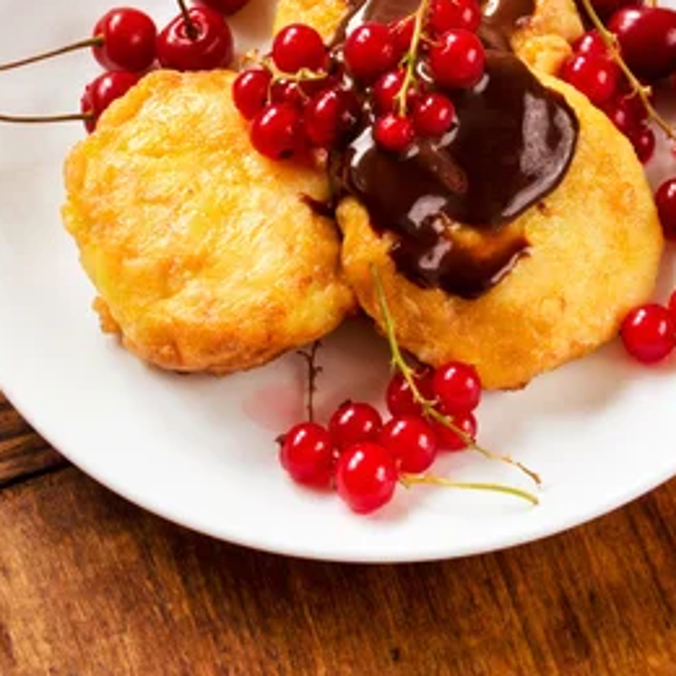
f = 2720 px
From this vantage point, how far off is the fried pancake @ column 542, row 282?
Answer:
around 23.6 in
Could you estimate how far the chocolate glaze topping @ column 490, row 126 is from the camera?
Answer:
around 23.6 in
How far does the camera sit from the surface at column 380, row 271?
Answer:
around 23.5 in
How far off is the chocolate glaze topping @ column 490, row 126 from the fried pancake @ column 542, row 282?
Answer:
around 1.4 in
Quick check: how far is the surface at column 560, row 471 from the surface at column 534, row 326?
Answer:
around 1.3 in
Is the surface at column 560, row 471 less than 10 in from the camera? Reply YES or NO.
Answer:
NO
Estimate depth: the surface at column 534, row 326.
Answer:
around 23.6 in
